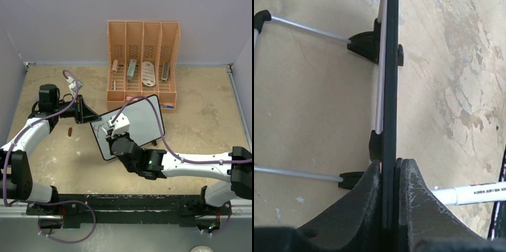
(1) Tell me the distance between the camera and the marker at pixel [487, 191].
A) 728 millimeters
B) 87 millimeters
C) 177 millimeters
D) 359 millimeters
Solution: C) 177 millimeters
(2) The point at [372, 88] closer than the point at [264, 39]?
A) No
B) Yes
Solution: A) No
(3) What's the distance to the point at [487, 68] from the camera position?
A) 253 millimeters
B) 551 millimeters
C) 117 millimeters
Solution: B) 551 millimeters
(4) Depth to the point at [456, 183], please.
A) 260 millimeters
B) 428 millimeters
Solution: B) 428 millimeters
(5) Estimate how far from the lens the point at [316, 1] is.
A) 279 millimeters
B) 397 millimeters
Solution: B) 397 millimeters
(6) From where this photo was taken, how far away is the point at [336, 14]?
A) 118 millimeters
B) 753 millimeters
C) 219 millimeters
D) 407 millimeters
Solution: D) 407 millimeters
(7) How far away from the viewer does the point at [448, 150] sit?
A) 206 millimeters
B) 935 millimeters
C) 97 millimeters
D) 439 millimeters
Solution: D) 439 millimeters
